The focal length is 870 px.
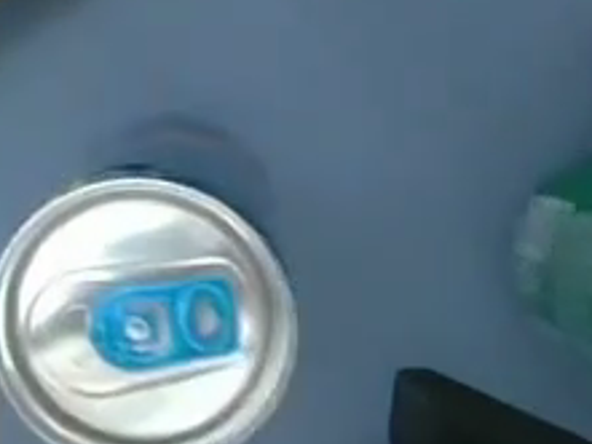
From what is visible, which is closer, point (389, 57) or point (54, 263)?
point (54, 263)

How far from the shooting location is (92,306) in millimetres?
138

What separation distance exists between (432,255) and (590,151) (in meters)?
0.06

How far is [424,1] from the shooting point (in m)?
0.27

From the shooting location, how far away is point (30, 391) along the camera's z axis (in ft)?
0.46

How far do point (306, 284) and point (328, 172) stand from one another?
0.04m

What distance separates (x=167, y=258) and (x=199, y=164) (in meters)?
0.13

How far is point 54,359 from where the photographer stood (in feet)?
0.46

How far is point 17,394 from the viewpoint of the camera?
0.454 ft

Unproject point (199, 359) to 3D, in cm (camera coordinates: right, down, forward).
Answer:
(-1.6, 2.3, 14.3)

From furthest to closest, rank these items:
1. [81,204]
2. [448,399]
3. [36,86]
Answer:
[36,86] → [81,204] → [448,399]

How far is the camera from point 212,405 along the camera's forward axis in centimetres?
14.6

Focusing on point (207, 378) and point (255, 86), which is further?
point (255, 86)

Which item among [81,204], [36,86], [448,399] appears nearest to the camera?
[448,399]

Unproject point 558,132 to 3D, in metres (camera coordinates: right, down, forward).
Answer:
(0.075, -0.026, 0.280)

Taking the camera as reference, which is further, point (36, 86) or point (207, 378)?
point (36, 86)

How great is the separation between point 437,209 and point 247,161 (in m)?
0.06

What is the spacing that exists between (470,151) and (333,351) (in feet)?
0.24

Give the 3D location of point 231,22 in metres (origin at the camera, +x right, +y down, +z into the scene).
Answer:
(-0.020, -0.059, 0.260)

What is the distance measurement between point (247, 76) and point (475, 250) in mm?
89

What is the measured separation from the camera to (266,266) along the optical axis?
0.470 feet

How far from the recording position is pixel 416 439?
0.335ft

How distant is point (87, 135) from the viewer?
260 mm
